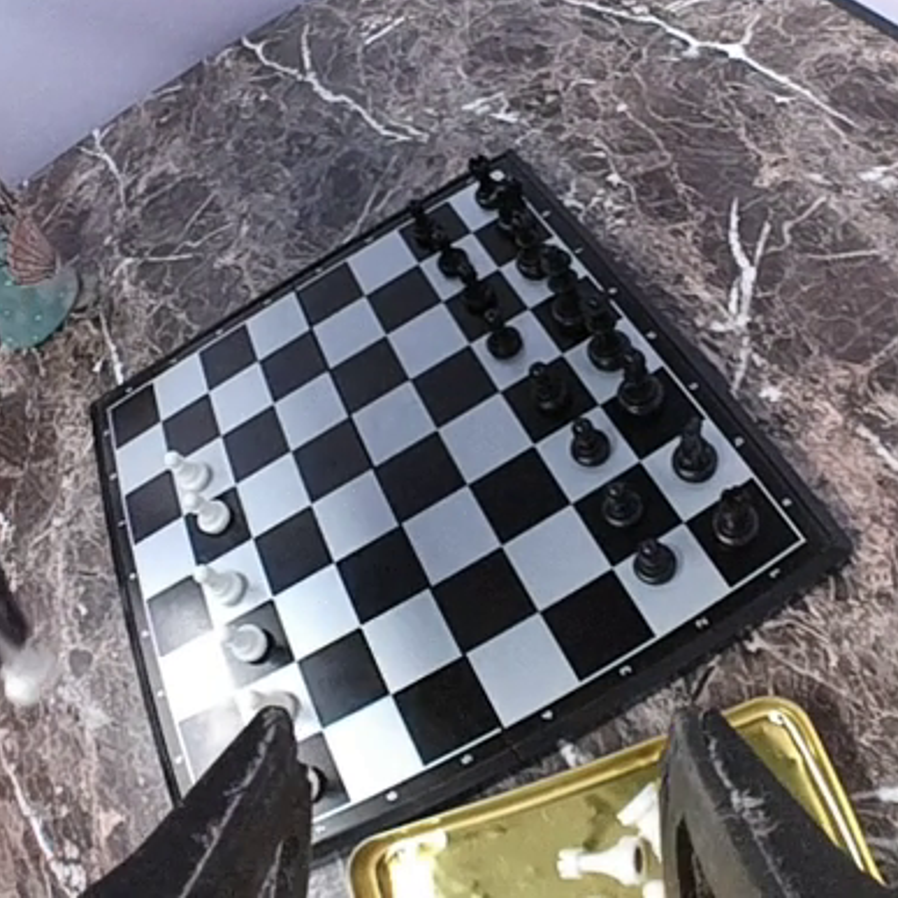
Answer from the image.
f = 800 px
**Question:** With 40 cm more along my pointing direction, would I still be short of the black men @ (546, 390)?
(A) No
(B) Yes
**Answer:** (A) No

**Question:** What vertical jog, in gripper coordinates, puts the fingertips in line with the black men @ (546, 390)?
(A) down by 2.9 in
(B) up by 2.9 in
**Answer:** (A) down by 2.9 in

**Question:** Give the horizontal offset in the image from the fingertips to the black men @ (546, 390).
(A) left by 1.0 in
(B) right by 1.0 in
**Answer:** (B) right by 1.0 in

